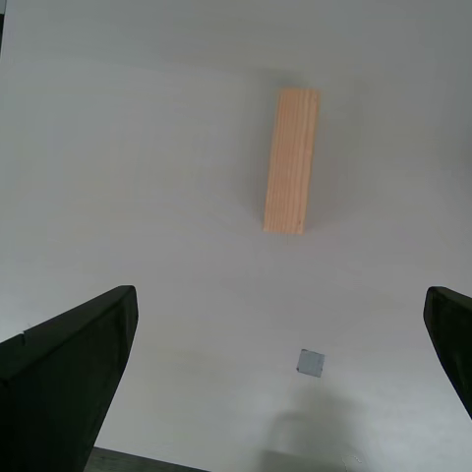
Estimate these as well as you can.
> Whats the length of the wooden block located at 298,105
approximately 12.1 centimeters
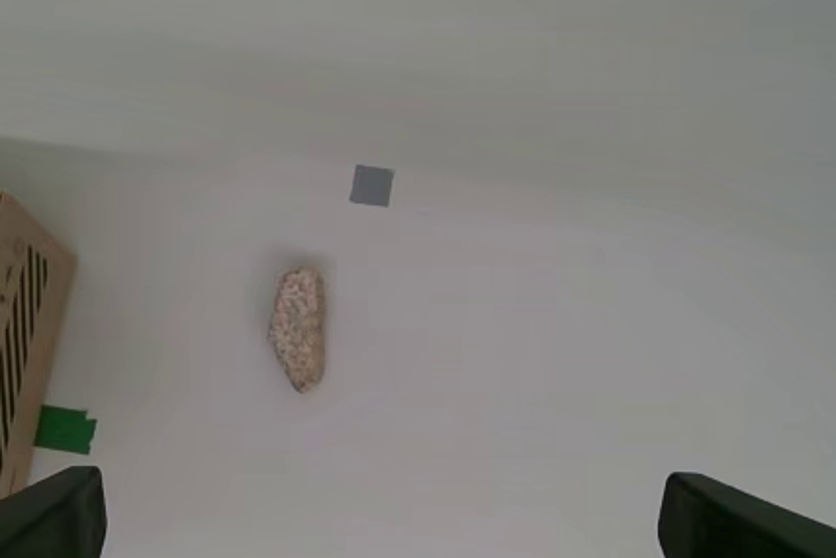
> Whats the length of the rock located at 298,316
approximately 7.1 centimeters
